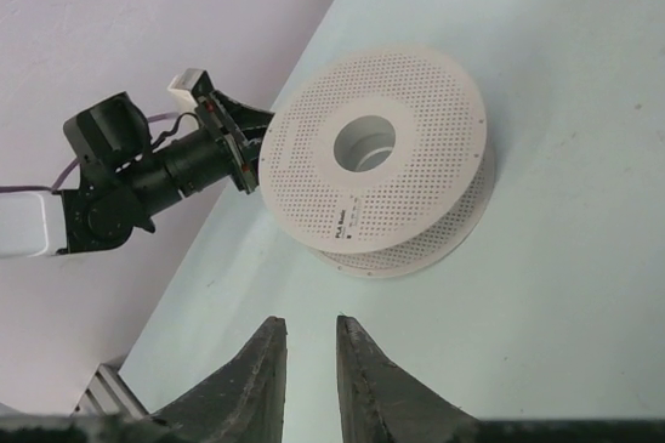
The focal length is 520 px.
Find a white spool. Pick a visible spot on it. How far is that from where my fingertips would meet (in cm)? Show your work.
Where the fingertips would meet: at (310, 328), depth ≈ 14.9 cm
White spool: at (378, 180), depth ≈ 44.1 cm
Ahead = object depth - fingertip depth = 44.1 - 14.9 = 29.2 cm
Right of the fingertips ≈ 5.6 cm
Down from the fingertips ≈ -9.1 cm
Distance = √(ahead² + right² + down²) = √(29.2² + 5.6² + (-9.1)²) = 31.1 cm
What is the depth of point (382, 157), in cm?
50.2
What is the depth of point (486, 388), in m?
0.376
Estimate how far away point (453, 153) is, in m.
0.411
